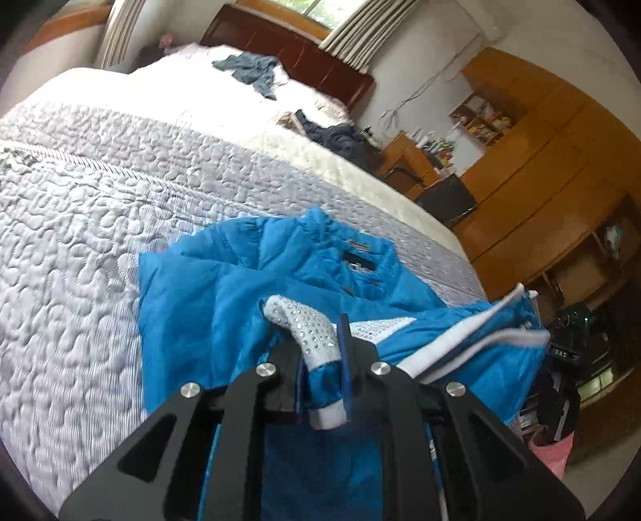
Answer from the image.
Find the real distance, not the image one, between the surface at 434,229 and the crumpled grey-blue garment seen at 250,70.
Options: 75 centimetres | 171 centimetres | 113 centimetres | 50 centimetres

171 centimetres

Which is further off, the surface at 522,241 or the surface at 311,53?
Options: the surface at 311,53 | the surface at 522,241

the surface at 311,53

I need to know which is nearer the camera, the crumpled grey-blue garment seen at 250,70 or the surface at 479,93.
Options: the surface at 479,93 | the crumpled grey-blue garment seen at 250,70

the crumpled grey-blue garment seen at 250,70

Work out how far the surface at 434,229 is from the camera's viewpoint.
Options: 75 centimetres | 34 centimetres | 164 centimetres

75 centimetres

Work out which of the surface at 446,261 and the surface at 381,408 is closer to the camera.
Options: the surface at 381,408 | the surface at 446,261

the surface at 381,408

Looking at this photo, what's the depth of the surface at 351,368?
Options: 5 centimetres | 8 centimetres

8 centimetres

